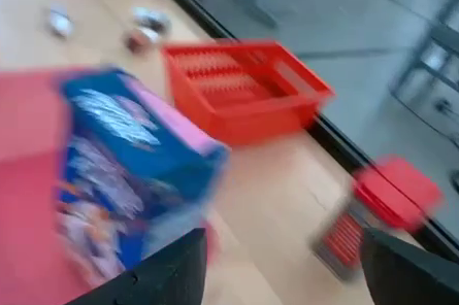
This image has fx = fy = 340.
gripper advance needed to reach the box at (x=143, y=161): 0.023 m
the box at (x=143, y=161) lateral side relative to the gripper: Left
